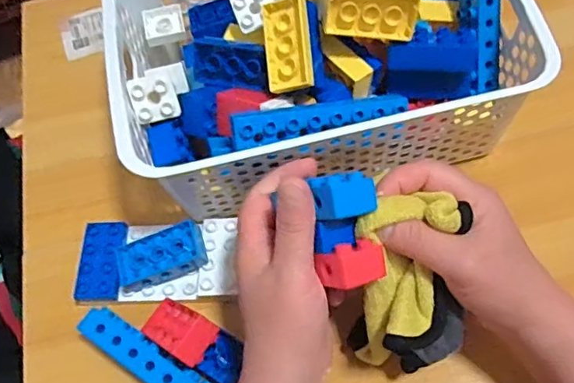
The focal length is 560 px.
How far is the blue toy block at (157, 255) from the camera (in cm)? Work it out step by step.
Edge pixels: (118, 274), (203, 241)
Real span ≈ 6.9 cm
Span in the image = √((203 - 118)² + (274 - 241)²) = 91 px
Depth = focal length · real span / span in the image = 560 · 6.9 / 91 = 42.5 cm
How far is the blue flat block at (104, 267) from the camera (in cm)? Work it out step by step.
Edge pixels: (106, 222), (94, 302)
Real span ≈ 6.3 cm
Span in the image = √((106 - 94)² + (302 - 222)²) = 81 px
Depth = focal length · real span / span in the image = 560 · 6.3 / 81 = 43.6 cm
